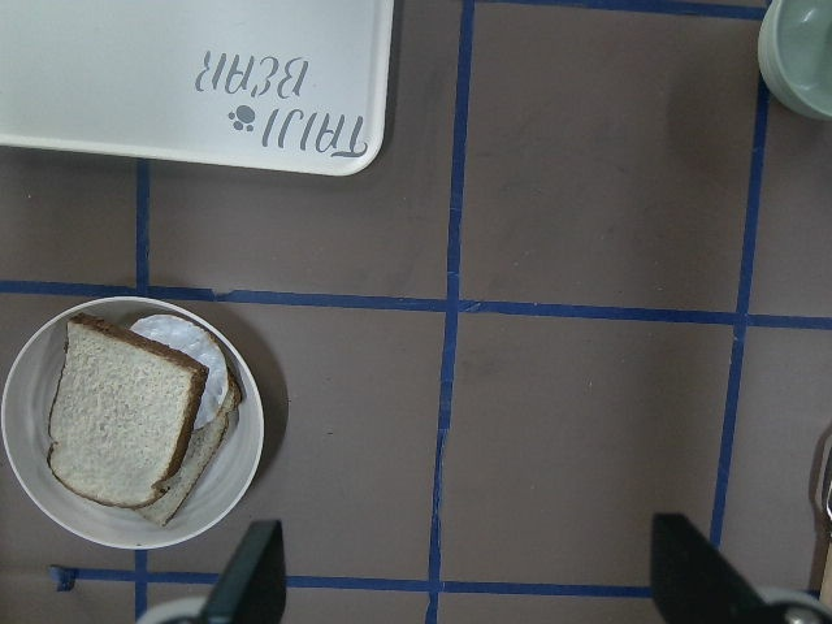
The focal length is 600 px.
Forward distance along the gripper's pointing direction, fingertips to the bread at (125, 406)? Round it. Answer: 0.28 metres
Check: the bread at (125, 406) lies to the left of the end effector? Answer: yes
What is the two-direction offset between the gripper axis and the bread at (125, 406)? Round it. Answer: left 0.23 metres / down 0.04 metres
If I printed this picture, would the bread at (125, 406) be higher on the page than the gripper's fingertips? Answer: yes
